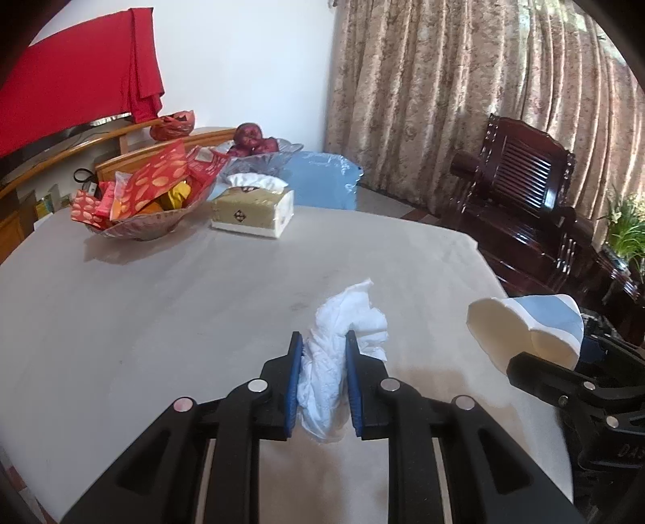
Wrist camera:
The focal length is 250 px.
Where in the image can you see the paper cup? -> (523, 325)
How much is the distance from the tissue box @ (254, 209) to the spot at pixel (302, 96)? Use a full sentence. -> The distance of the tissue box @ (254, 209) from the spot at pixel (302, 96) is about 2106 millimetres.
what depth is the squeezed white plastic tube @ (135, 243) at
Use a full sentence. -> I can't spot any squeezed white plastic tube.
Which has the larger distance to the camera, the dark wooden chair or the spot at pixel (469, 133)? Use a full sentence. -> Of the dark wooden chair and the spot at pixel (469, 133), the one sitting further away is the spot at pixel (469, 133).
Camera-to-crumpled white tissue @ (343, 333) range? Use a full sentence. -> Looking through the camera, the crumpled white tissue @ (343, 333) is about 115 millimetres away.
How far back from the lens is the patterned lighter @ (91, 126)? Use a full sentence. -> I can't find the patterned lighter in this picture.
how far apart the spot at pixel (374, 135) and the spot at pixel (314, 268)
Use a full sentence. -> As the crow flies, the spot at pixel (374, 135) to the spot at pixel (314, 268) is 2046 millimetres.
